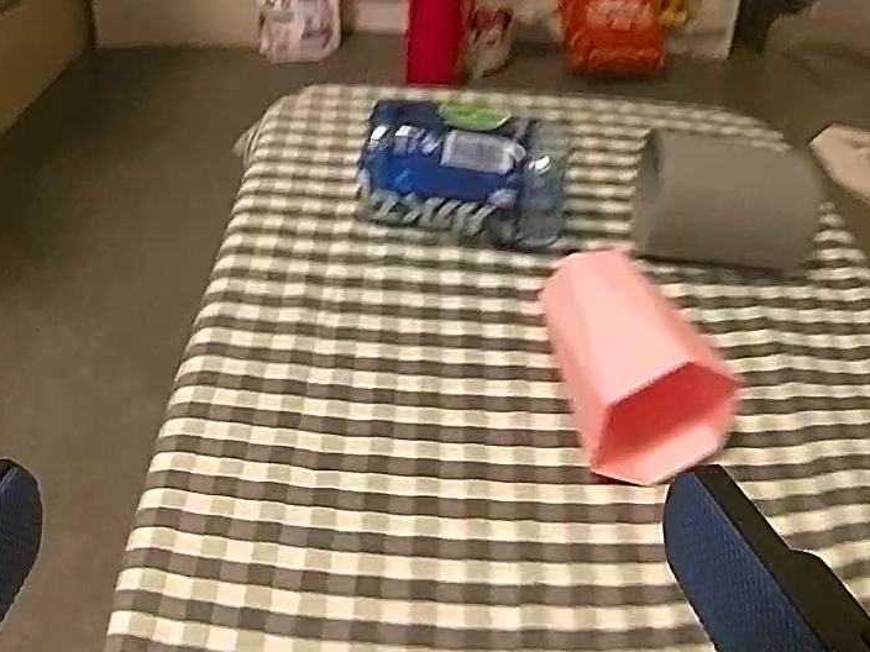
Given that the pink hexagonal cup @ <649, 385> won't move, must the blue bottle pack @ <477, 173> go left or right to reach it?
right
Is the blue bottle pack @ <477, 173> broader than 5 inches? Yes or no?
no
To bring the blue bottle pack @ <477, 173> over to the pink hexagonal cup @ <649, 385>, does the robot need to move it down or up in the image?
down
